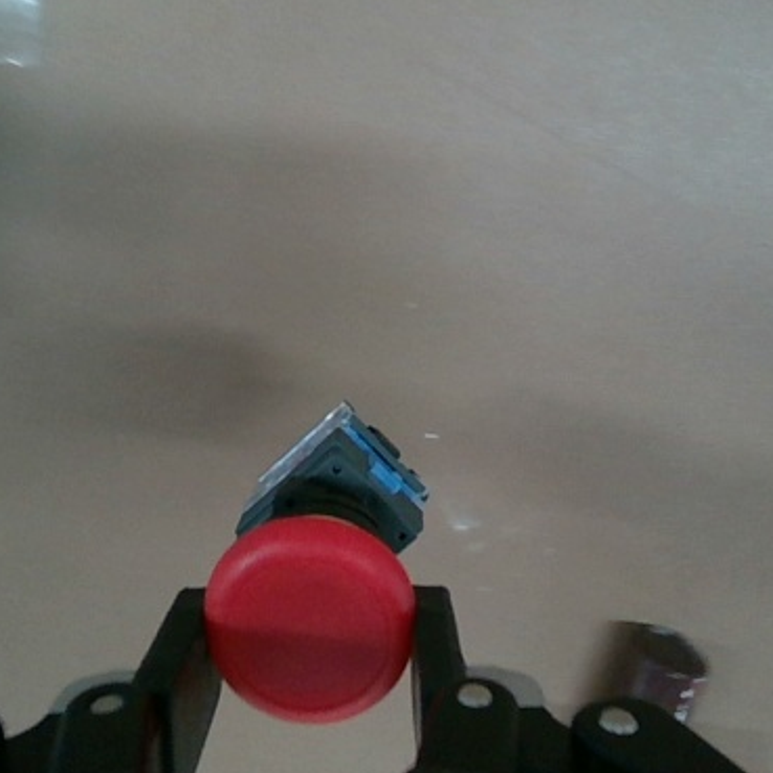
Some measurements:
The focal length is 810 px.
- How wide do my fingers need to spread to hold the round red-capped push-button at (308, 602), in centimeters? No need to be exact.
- 4 cm
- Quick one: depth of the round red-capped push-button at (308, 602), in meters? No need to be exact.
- 0.14 m
